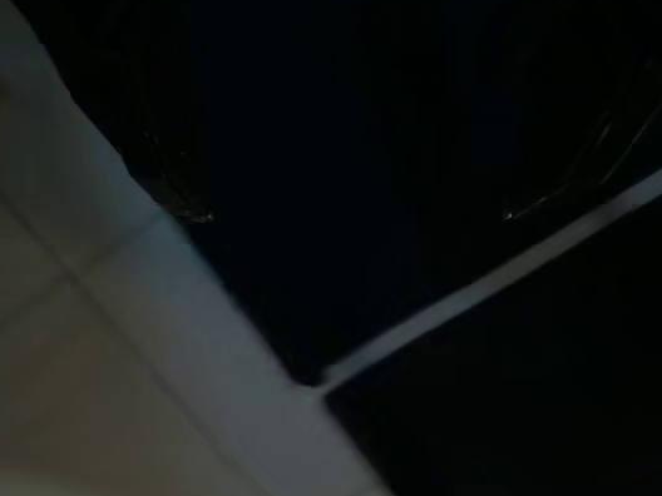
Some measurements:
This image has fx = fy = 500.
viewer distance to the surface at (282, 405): 78.8 cm.
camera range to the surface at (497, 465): 84.2 cm.
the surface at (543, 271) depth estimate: 74.4 cm.
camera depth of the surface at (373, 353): 76.8 cm.
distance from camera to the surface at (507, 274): 74.2 cm.
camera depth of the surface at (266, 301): 74.0 cm.
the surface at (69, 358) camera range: 76.6 cm.
